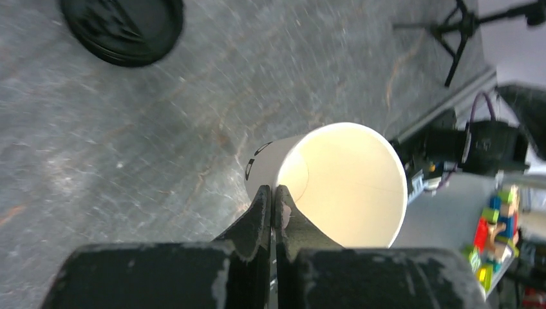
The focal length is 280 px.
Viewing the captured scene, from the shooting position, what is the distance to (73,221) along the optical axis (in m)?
0.256

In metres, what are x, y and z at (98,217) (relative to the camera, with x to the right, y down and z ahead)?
(-0.172, 0.060, 0.266)

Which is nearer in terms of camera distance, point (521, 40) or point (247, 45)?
point (247, 45)

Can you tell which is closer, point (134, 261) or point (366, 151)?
point (134, 261)

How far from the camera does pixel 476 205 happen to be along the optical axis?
2.201 ft

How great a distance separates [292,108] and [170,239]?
21.6 centimetres

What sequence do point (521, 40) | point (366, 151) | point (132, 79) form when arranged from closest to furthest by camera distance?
1. point (366, 151)
2. point (132, 79)
3. point (521, 40)

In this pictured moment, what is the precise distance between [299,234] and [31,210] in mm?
272

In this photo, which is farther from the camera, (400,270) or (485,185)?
(485,185)

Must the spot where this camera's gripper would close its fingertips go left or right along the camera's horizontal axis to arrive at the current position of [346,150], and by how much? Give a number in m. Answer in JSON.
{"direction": "right", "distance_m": 0.049}

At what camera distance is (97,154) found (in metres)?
0.260

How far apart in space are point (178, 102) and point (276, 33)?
0.149 meters

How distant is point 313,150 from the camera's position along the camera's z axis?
0.697 feet

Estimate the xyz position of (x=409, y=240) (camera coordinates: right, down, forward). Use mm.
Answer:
(254, 164, 534)

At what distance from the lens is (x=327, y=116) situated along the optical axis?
0.399 metres

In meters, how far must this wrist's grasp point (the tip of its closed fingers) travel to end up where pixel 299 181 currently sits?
0.082

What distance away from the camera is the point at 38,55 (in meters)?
0.230

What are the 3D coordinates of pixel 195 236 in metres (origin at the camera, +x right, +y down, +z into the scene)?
(-0.094, 0.093, 0.318)

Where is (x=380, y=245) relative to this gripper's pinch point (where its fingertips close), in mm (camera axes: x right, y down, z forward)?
(65, 37, 20)

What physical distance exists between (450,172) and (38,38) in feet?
2.123

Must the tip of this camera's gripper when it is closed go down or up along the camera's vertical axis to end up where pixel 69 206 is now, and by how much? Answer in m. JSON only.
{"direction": "down", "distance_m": 0.028}

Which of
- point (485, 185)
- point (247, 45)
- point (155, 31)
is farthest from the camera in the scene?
point (485, 185)

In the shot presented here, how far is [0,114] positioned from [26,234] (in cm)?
10.4

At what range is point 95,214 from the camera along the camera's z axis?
264mm

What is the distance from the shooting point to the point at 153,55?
0.243 m

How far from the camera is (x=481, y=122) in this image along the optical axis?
42.3 cm

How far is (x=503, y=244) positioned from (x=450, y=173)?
0.334 metres
